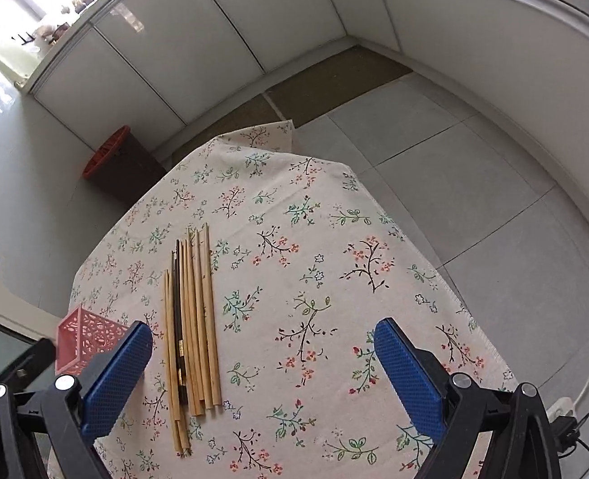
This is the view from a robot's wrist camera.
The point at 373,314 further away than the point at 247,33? No.
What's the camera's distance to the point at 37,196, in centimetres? 59.2 centimetres.
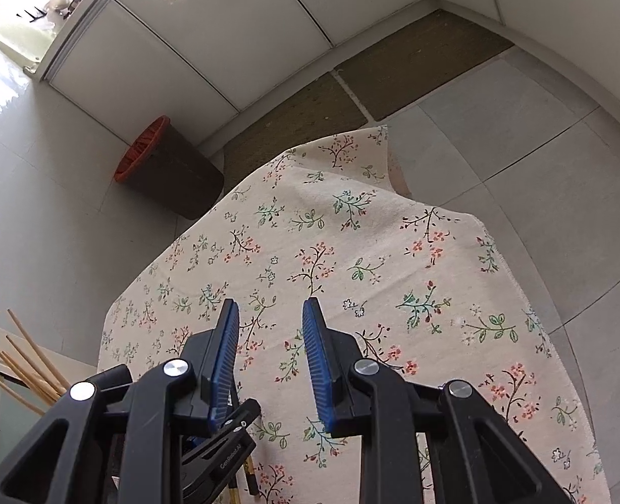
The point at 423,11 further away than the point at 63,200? Yes.
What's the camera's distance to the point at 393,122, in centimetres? 70.2 centimetres.
